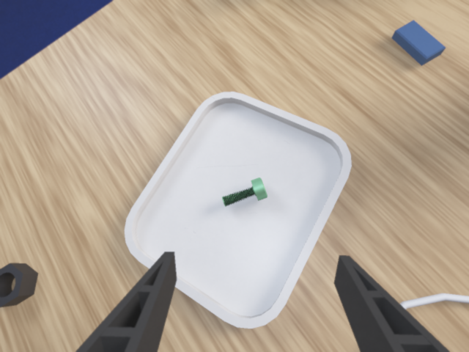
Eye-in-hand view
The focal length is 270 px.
jaw alignment to the nut ... Left by 16 cm, down by 7 cm.
jaw alignment to the block ... Right by 13 cm, up by 9 cm.
jaw alignment to the surface at (127, 125) ... Left by 11 cm, up by 3 cm.
